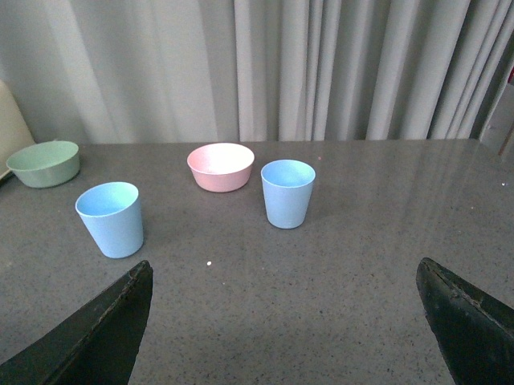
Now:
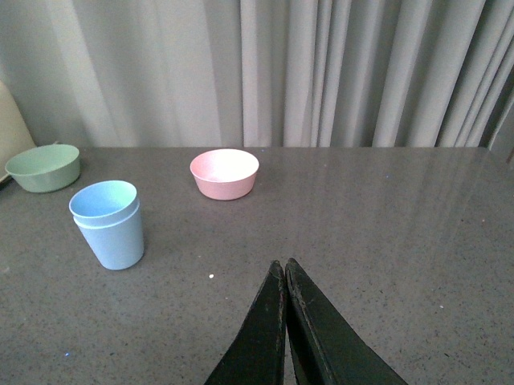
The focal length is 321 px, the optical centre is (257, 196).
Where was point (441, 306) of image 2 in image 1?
hidden
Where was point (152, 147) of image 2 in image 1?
[150, 143]
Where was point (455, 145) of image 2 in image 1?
[447, 137]
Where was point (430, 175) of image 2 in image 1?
[421, 166]
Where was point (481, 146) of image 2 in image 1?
[472, 137]
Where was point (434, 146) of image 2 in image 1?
[427, 138]
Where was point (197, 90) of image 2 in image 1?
[194, 86]
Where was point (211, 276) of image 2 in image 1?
[209, 263]
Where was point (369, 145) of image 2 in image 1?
[363, 137]
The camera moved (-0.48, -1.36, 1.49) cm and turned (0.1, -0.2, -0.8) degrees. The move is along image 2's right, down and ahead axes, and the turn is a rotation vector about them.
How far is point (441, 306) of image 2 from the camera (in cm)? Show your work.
Same point in image 1: hidden, so can't triangulate
Depth: about 36.6 cm
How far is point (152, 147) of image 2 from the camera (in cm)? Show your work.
Same point in image 1: (150, 143)
Lens distortion: small
With the camera's turn undone = (150, 143) rotated by (-0.1, 0.2, 0.8) degrees = (152, 142)
Disparity in y = 142 - 147 = -5 px, too small to triangulate
Depth: about 74.2 cm
